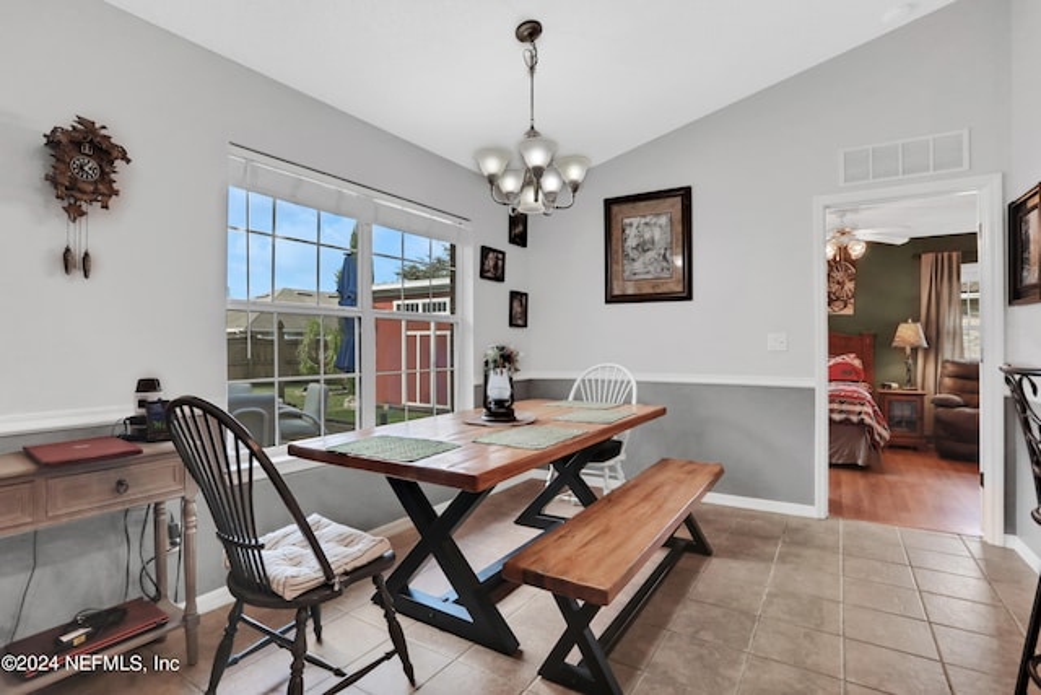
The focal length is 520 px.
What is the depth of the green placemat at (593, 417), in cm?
270.9
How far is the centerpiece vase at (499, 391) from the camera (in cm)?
257.4
